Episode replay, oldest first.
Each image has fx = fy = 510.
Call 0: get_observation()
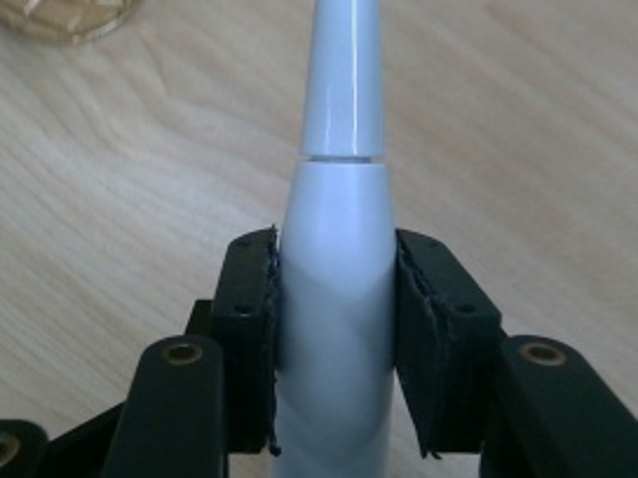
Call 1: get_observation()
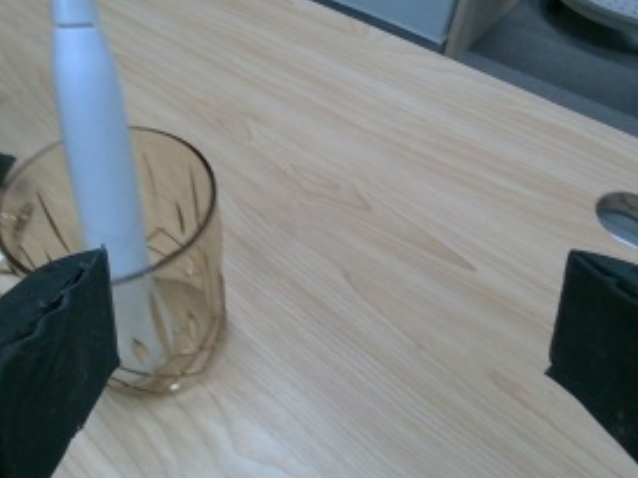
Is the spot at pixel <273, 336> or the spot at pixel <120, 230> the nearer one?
The spot at pixel <120, 230>
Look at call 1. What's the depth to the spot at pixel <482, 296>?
28.5 cm
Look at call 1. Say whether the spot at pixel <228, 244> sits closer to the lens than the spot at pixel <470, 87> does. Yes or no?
Yes
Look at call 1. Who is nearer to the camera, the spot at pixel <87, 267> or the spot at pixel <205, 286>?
The spot at pixel <87, 267>
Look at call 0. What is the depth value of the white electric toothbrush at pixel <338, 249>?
8.6 cm
